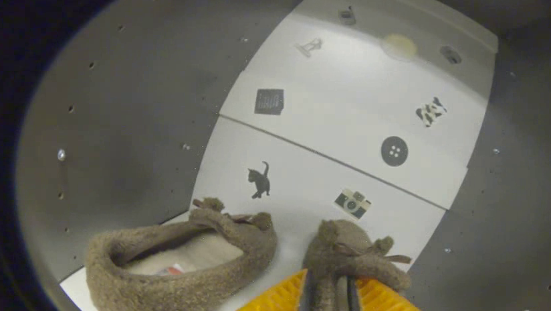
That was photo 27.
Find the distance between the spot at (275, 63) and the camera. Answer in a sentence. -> Looking through the camera, the spot at (275, 63) is about 289 mm away.
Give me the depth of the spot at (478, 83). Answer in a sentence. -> The spot at (478, 83) has a depth from the camera of 219 mm.
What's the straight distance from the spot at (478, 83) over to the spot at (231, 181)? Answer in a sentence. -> The actual distance between the spot at (478, 83) and the spot at (231, 181) is close to 434 mm.
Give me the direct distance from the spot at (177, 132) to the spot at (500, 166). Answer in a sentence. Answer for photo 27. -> The straight-line distance between the spot at (177, 132) and the spot at (500, 166) is 376 mm.
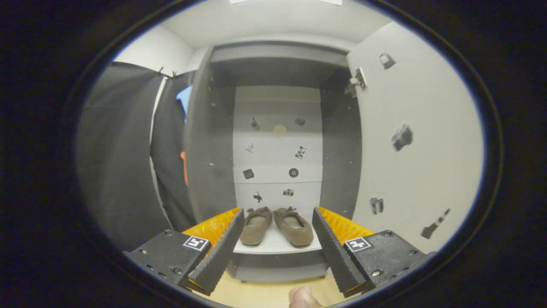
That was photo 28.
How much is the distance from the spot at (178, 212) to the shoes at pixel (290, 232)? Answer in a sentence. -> distance from the spot at (178, 212) to the shoes at pixel (290, 232) is roughly 800 mm
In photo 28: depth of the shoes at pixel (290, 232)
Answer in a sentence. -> The shoes at pixel (290, 232) are at a depth of 306 mm.
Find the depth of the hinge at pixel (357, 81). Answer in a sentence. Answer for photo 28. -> The depth of the hinge at pixel (357, 81) is 243 mm.
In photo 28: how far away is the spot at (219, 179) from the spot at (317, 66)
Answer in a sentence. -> The distance of the spot at (317, 66) from the spot at (219, 179) is about 492 mm.
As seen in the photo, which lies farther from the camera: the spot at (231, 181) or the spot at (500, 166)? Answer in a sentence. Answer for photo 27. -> Measured from the camera, the farther of the spot at (231, 181) and the spot at (500, 166) is the spot at (231, 181).
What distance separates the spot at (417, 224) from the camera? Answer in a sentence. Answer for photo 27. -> By my estimate, the spot at (417, 224) is 235 mm from the camera.
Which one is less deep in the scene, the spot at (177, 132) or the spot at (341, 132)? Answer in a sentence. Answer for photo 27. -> Of the two, the spot at (177, 132) and the spot at (341, 132), the one nearest the camera is the spot at (177, 132).
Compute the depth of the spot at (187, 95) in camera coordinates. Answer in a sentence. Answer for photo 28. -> The spot at (187, 95) has a depth from the camera of 662 mm.
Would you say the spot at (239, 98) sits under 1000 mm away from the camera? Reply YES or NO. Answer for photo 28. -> YES.
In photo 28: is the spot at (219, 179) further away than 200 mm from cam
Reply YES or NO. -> YES.
